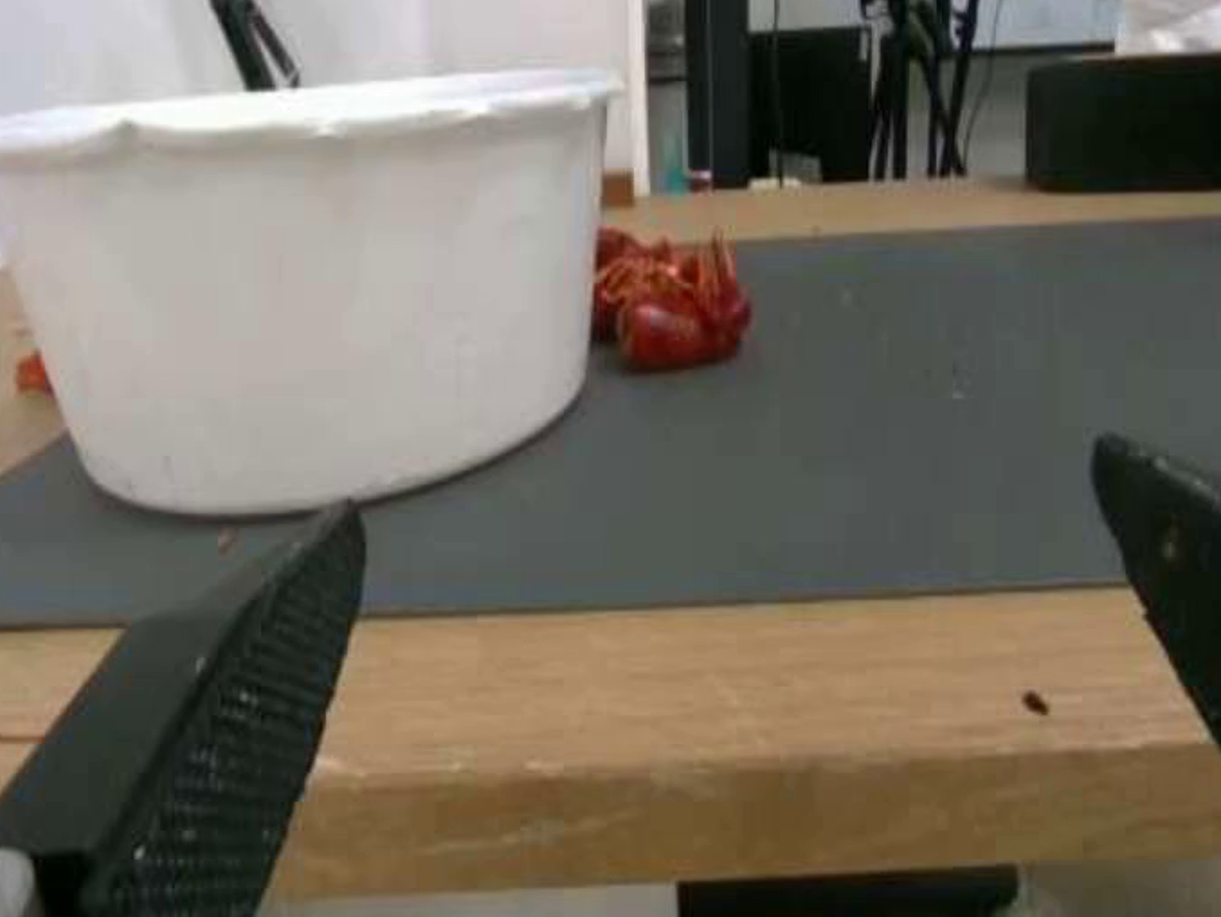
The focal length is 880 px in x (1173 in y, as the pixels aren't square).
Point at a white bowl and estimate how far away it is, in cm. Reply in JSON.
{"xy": [305, 298], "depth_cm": 24.3}
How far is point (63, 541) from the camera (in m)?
0.267
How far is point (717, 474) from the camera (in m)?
0.280
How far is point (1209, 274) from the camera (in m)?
0.462
